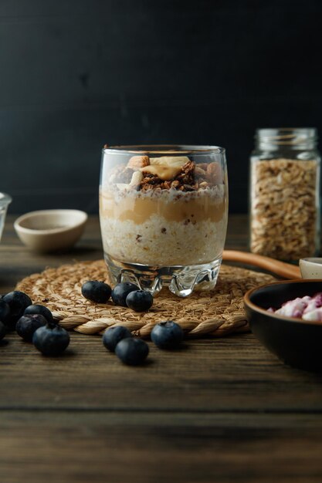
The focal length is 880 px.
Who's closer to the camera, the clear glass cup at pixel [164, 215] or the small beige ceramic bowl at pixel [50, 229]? clear glass cup
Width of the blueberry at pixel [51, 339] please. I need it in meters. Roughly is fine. 0.02
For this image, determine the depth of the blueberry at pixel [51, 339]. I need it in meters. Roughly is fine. 0.50
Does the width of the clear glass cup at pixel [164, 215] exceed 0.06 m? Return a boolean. True
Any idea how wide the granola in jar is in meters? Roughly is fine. 0.06
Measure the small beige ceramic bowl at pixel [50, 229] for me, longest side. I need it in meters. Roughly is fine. 0.06
